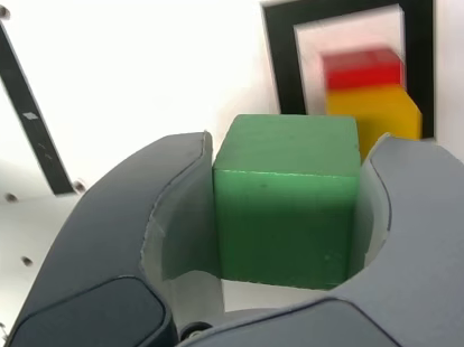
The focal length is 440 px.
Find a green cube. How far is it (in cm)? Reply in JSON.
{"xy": [285, 168], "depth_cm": 11.3}
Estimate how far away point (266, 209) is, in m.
0.116
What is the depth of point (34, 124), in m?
0.325
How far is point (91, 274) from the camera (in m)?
0.077
